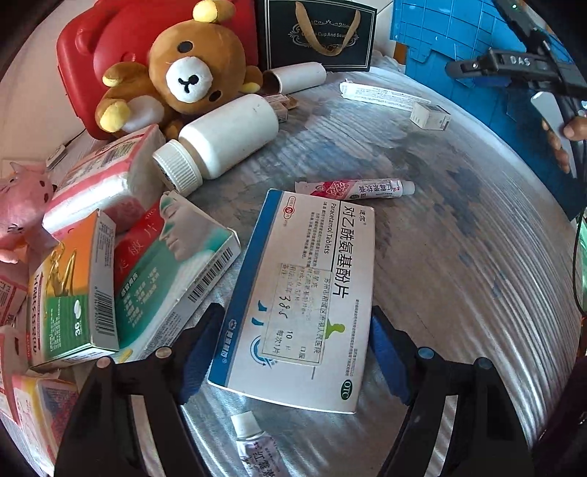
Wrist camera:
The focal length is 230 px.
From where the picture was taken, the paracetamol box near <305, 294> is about 10.9 cm away.
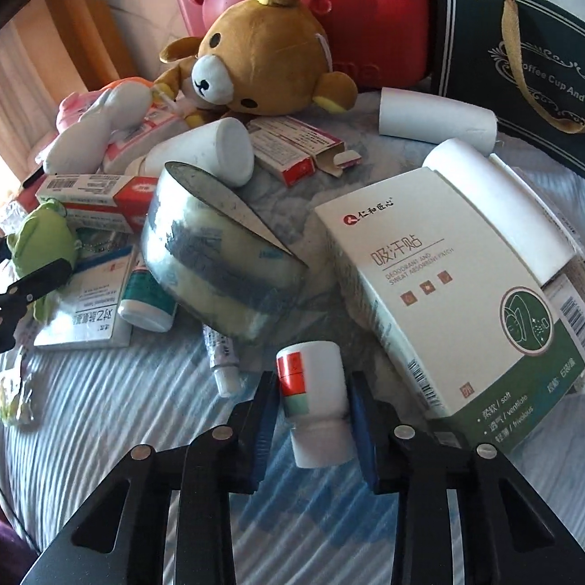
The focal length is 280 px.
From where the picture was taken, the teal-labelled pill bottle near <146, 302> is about 12.7 cm away.
